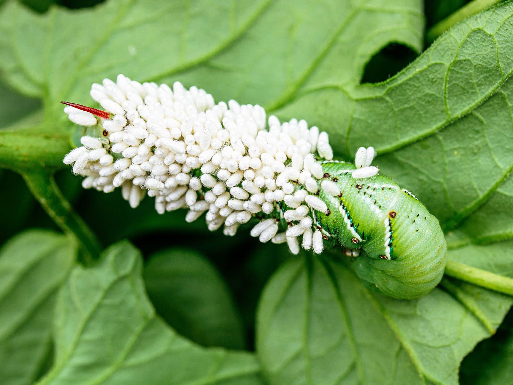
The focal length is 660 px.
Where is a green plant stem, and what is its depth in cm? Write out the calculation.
Location: (62, 212)
Edge pixels: (30, 172), (97, 256)
Span in the image = sqrt((97 - 30)^2 + (256 - 172)^2) = 107 px
Real span ≈ 1.8 cm
Distance from the camera = focal length * real span / span in the image = 660 * 1.8 / 107 = 11.1 cm
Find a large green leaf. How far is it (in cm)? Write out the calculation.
Location: (193, 297)
Edge pixels: (153, 254), (239, 348)
Span in the image = sqrt((239 - 153)^2 + (348 - 254)^2) = 127 px
Real span ≈ 2.3 cm
Distance from the camera = focal length * real span / span in the image = 660 * 2.3 / 127 = 12.0 cm
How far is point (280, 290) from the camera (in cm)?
11.0
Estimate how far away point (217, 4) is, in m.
0.109
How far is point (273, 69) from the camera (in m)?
0.107
